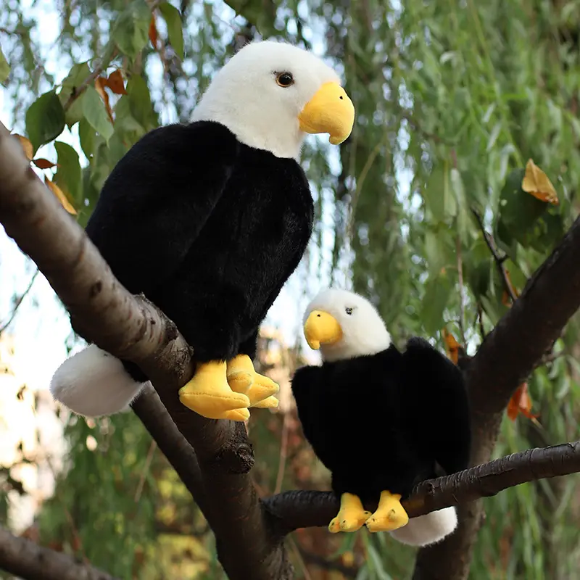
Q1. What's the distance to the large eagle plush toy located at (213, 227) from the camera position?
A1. about 1.028 m

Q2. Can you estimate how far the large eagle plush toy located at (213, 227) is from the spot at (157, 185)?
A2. about 0.072 m

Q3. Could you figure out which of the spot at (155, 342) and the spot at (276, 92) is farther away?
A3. the spot at (276, 92)

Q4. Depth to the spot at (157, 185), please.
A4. about 0.977 m

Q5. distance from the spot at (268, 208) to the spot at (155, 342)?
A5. about 0.185 m

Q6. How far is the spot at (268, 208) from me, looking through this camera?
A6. about 1.053 m

